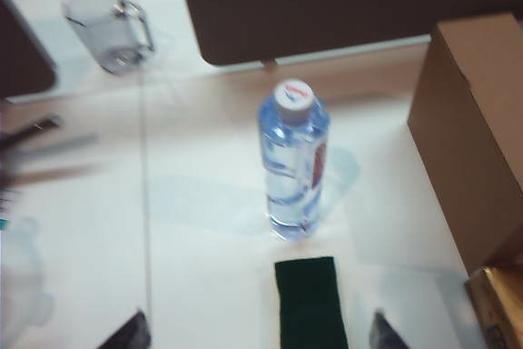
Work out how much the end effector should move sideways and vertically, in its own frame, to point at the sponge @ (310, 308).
0.8 inches right / 10.8 inches down.
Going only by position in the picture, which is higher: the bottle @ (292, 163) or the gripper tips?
The bottle @ (292, 163).
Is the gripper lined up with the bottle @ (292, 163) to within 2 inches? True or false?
False.
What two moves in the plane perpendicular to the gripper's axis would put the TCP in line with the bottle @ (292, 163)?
0.1 inches right / 3.8 inches down.
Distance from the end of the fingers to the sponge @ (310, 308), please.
14.7 inches.
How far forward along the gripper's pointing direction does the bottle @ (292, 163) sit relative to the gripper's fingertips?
10.0 inches.
